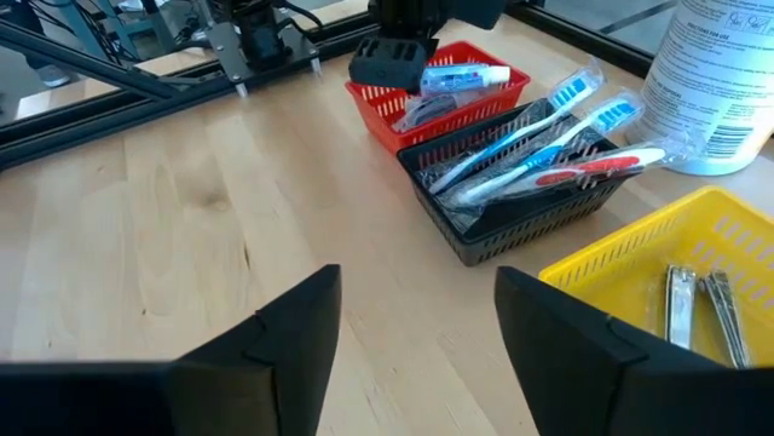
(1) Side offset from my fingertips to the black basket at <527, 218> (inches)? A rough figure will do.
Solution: Best guess: 3 inches to the right.
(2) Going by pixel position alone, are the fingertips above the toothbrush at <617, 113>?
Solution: No.
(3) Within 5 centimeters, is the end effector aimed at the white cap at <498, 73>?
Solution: No
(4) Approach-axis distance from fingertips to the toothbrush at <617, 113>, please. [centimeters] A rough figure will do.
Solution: It's 22 centimeters.
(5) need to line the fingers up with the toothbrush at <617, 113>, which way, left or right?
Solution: Confirmed: right.
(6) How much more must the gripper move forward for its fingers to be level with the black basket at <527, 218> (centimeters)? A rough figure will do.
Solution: Something like 15 centimeters.
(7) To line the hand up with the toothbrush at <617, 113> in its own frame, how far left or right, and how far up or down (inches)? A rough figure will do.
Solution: Go 7 inches to the right and 1 inch up.
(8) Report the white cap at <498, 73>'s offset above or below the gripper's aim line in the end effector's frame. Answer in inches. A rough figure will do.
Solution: The up/down offset of the white cap at <498, 73> from the tool axis, in the gripper's frame, is 2 inches up.
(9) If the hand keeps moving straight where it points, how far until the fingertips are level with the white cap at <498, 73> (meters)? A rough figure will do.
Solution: Approximately 0.30 meters.
